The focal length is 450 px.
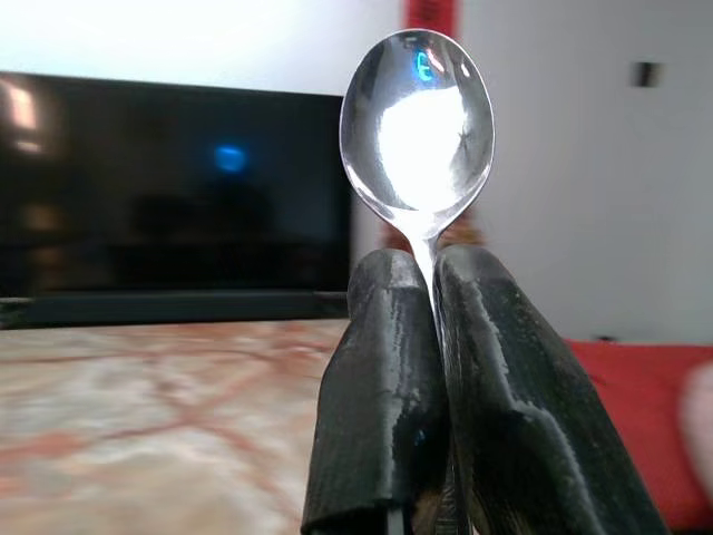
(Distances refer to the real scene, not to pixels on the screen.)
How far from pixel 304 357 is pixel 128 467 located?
0.274 metres

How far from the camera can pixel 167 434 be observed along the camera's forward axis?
429mm

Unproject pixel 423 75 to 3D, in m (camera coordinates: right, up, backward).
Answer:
(0.018, 0.047, -0.114)

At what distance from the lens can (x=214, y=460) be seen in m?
0.389

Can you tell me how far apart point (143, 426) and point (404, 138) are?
440mm

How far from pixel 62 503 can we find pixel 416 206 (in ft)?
1.249

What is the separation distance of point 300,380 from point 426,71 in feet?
1.567

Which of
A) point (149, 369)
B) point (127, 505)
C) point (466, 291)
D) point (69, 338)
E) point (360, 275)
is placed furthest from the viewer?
point (69, 338)

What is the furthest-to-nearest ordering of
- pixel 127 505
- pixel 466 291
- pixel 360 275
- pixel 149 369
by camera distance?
1. pixel 149 369
2. pixel 127 505
3. pixel 360 275
4. pixel 466 291

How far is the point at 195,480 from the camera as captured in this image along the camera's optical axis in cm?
36.3

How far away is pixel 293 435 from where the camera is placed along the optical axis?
0.431 meters

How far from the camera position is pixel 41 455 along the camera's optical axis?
0.395 metres

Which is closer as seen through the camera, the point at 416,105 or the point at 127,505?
the point at 416,105

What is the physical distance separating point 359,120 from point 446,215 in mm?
34

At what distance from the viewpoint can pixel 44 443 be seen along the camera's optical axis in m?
0.413

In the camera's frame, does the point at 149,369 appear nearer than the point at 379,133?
No

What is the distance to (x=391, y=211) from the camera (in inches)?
4.32

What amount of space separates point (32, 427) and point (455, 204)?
503mm

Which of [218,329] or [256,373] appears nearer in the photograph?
[256,373]

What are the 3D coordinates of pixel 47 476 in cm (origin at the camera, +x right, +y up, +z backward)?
(-24.9, -17.7, -36.7)

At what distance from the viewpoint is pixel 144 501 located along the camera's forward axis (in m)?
0.340

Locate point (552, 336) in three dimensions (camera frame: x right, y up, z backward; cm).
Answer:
(2.9, -1.1, -6.5)

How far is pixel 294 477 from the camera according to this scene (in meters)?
0.369
